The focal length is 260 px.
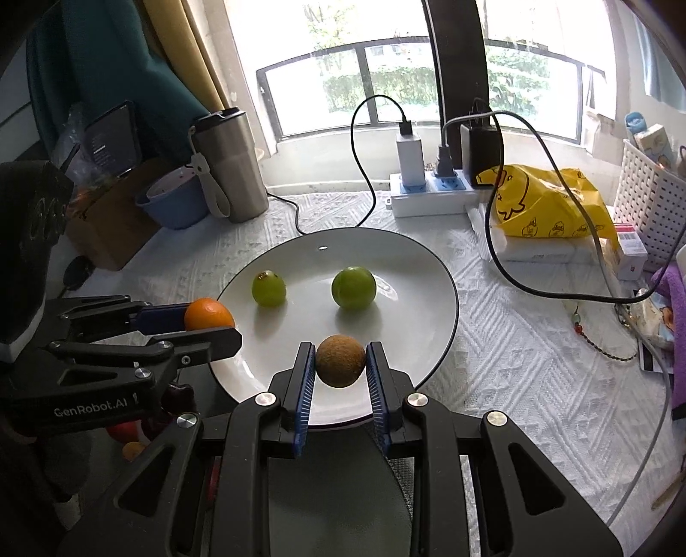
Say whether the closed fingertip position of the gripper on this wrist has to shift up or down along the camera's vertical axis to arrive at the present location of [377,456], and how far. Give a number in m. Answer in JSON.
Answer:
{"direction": "down", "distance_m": 0.062}

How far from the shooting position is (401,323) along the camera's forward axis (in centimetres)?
17.6

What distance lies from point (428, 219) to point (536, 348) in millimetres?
180

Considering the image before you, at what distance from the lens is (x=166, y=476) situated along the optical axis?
4.6cm

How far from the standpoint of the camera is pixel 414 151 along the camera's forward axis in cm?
25.6

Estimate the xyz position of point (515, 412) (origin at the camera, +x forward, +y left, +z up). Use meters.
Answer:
(0.116, -0.105, -0.079)

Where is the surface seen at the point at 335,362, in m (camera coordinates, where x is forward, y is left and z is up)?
(0.112, 0.001, -0.036)

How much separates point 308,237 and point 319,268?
0.03m

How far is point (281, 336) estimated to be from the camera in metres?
0.19

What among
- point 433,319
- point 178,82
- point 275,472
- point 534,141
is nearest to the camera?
point 275,472

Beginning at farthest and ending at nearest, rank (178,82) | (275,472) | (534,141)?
(534,141) > (178,82) > (275,472)

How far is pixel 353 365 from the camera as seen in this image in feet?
0.37

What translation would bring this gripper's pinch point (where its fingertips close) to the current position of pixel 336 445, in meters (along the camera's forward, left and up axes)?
(0.002, 0.003, -0.059)

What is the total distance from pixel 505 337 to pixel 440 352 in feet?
0.22

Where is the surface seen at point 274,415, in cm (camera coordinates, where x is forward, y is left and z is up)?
(7.5, 2.1, -4.3)

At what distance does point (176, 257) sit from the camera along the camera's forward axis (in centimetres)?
33.8

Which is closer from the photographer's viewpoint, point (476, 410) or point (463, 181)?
point (476, 410)

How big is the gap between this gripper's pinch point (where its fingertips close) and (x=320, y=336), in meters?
0.06

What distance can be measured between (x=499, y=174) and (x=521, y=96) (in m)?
1.81

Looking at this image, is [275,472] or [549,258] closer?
[275,472]

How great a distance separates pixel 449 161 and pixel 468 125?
0.187ft

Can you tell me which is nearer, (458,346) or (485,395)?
(485,395)

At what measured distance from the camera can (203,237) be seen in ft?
1.19

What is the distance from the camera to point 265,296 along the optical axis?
206mm

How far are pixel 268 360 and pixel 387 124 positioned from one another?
180.5cm

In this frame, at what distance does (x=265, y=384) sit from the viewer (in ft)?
0.52

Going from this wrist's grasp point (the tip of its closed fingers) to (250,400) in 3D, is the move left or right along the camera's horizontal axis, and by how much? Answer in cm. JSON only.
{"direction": "left", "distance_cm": 3.0}
